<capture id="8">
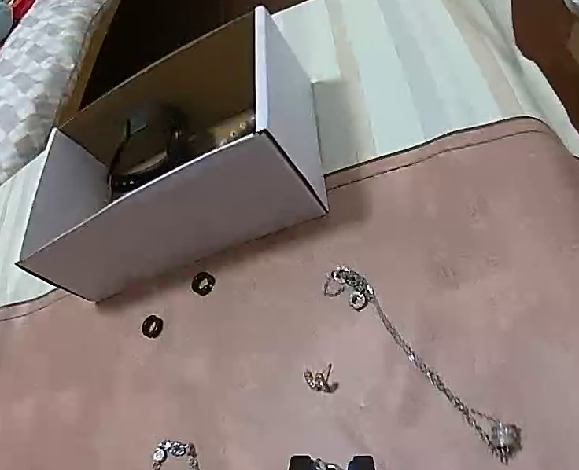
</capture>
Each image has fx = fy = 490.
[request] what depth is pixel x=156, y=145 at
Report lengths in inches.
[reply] about 14.3 inches
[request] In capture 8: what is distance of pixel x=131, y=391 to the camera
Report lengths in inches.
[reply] about 10.5 inches
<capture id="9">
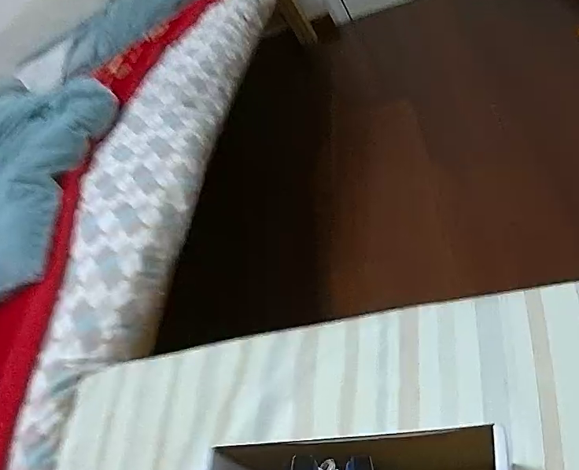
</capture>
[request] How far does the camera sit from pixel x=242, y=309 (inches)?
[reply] about 44.9 inches
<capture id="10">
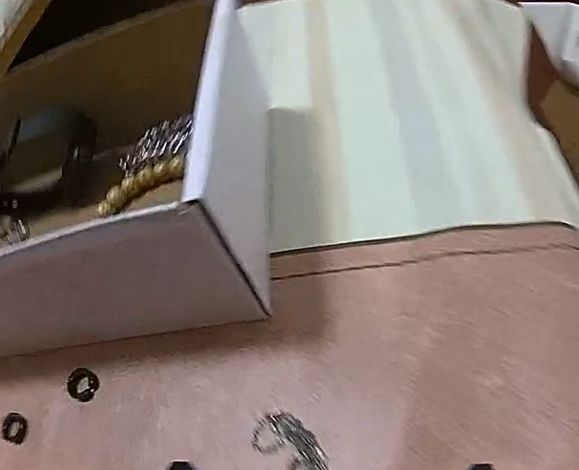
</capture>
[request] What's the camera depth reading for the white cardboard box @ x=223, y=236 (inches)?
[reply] about 5.3 inches
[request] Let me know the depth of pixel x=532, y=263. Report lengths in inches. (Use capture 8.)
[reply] about 7.8 inches
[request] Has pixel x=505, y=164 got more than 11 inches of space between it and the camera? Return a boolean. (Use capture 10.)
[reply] false
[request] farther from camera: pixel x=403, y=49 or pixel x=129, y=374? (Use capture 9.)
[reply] pixel x=403, y=49
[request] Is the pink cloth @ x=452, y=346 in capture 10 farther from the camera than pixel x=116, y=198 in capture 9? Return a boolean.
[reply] false
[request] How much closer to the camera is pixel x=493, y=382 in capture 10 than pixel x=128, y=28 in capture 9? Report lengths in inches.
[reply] 61.6 inches
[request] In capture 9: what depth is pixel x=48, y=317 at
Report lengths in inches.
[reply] about 22.7 inches
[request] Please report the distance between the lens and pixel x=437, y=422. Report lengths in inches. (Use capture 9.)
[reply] about 11.5 inches
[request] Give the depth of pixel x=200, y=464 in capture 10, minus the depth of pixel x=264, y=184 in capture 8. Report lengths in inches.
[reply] -3.5 inches
